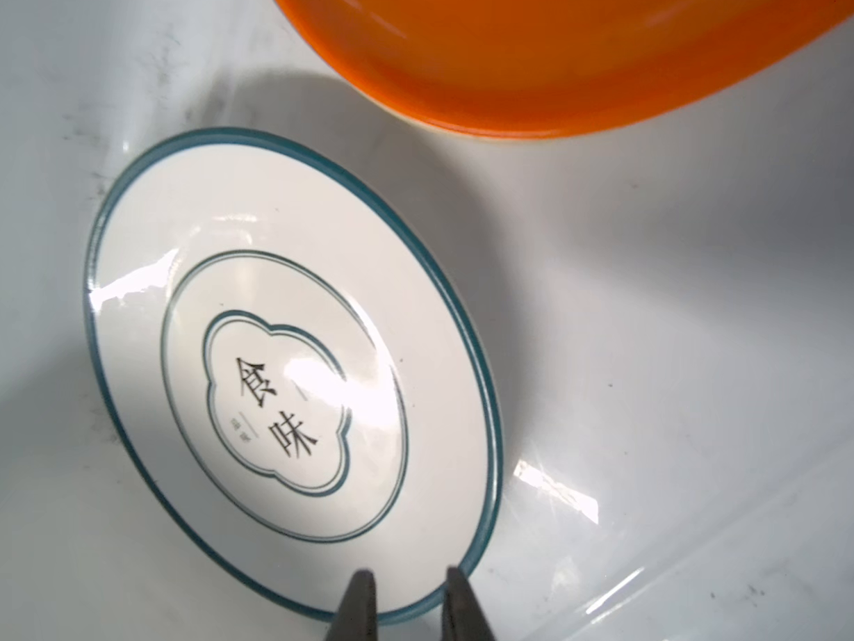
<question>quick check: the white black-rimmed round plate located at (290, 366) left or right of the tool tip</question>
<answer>left</answer>
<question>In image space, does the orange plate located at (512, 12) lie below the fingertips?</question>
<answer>no</answer>
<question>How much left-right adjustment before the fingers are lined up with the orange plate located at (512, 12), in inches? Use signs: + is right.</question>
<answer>0.9</answer>
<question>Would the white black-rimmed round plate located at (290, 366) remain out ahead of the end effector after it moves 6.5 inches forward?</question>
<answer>no</answer>
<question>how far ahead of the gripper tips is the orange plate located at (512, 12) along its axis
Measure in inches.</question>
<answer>1.8</answer>
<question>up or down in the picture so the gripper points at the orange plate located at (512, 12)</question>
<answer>up</answer>
